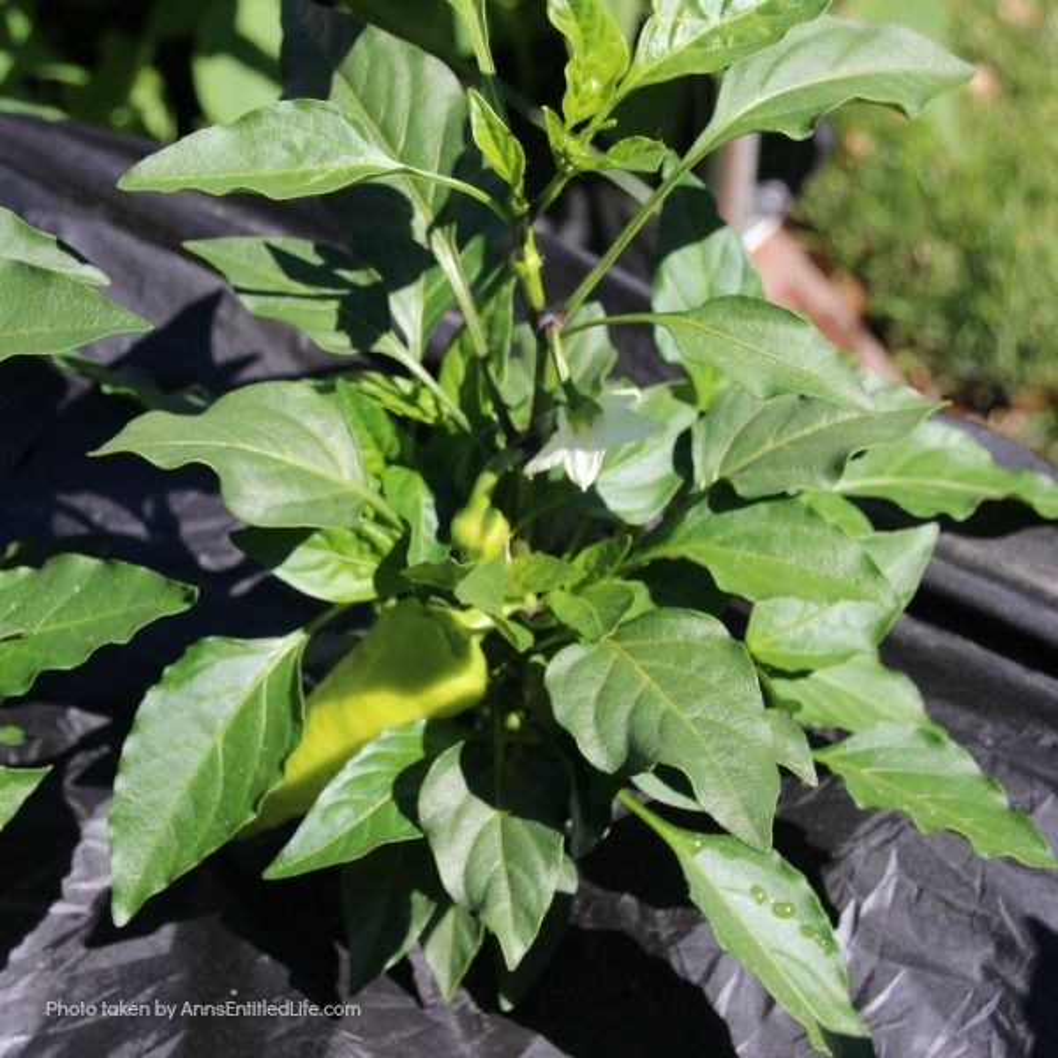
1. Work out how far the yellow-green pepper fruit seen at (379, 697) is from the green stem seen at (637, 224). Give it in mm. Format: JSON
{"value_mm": 150}
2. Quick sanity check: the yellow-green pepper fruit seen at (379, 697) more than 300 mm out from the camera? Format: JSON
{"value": true}
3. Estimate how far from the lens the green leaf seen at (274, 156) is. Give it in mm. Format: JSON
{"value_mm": 539}
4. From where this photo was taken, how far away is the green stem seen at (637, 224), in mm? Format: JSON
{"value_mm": 560}
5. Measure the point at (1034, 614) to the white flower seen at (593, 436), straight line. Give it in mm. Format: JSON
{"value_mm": 208}
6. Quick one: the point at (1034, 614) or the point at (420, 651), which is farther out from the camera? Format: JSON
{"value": "point at (1034, 614)"}
